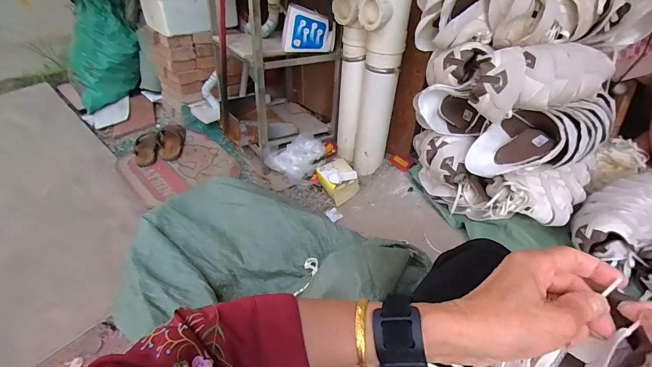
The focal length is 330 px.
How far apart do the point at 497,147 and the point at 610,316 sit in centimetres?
62.9

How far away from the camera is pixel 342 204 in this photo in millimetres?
1160

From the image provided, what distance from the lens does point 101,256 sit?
1.173 meters

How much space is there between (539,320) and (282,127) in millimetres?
1117

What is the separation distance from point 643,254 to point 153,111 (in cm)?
192.9

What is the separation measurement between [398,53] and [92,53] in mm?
1545

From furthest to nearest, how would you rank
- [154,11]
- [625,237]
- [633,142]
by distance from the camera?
[154,11], [633,142], [625,237]

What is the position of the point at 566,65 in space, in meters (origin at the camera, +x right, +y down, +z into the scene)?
(0.498, -0.245, 0.694)

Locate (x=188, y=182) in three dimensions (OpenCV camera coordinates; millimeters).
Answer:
(-524, -6, 1275)

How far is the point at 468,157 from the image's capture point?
0.818m

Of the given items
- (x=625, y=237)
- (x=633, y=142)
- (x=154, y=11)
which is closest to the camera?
(x=625, y=237)

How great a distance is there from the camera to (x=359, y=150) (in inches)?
48.59

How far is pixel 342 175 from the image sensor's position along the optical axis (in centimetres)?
113.2

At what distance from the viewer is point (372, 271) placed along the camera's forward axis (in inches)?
24.56

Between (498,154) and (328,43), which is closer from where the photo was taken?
(498,154)

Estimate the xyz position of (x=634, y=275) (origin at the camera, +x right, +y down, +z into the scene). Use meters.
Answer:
(0.706, 0.211, 0.764)

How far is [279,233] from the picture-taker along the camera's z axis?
2.759 ft

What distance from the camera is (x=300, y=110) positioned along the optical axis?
1569 mm

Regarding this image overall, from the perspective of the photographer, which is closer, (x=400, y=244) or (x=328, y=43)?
(x=400, y=244)

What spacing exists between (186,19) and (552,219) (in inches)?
58.93

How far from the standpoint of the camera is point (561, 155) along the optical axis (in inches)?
29.61

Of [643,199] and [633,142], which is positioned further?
[633,142]

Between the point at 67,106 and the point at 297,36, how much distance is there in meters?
1.490
